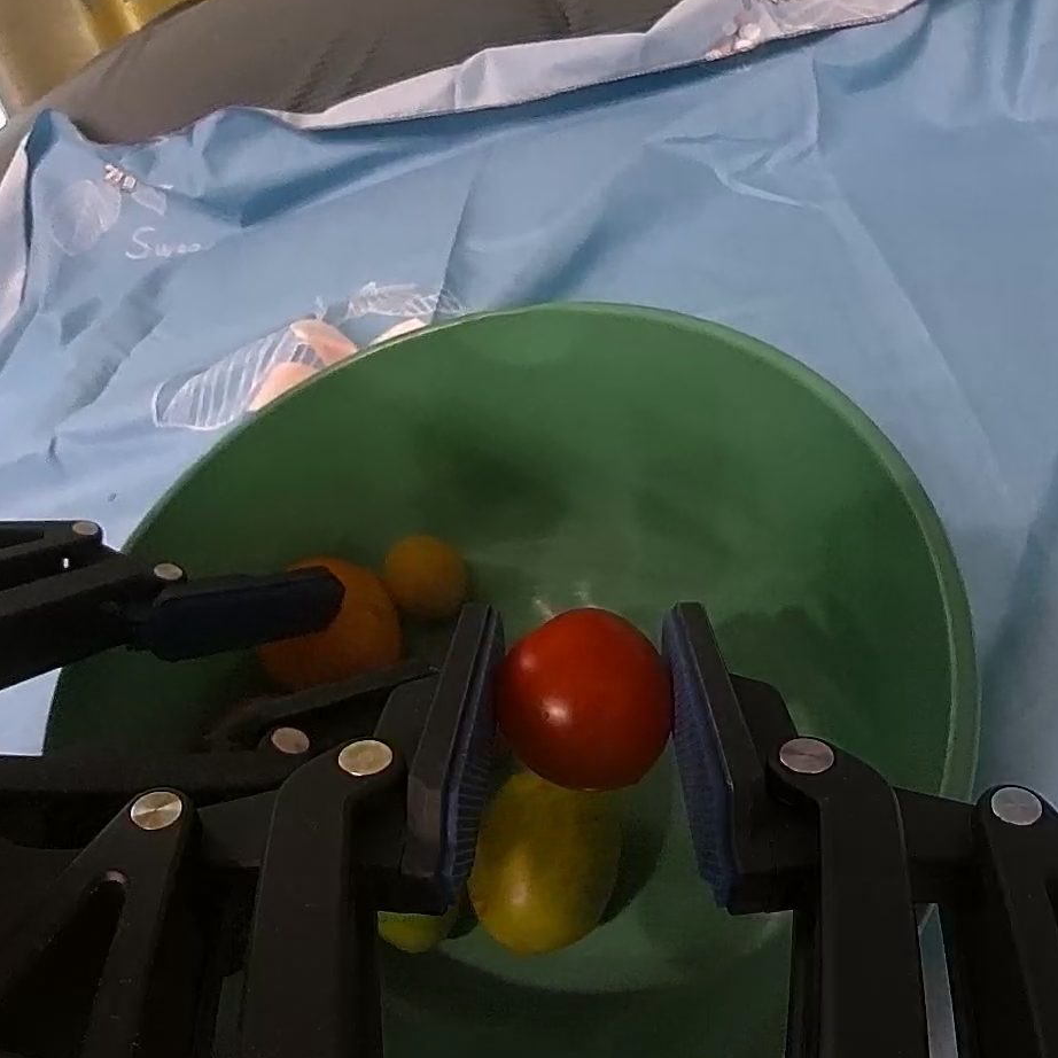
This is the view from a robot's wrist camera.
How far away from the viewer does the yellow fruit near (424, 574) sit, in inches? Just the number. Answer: 8.2
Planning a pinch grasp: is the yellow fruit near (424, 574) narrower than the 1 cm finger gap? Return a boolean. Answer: false
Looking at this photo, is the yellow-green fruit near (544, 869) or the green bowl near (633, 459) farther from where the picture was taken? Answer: green bowl
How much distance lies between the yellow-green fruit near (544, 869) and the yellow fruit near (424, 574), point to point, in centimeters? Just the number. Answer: 10.3
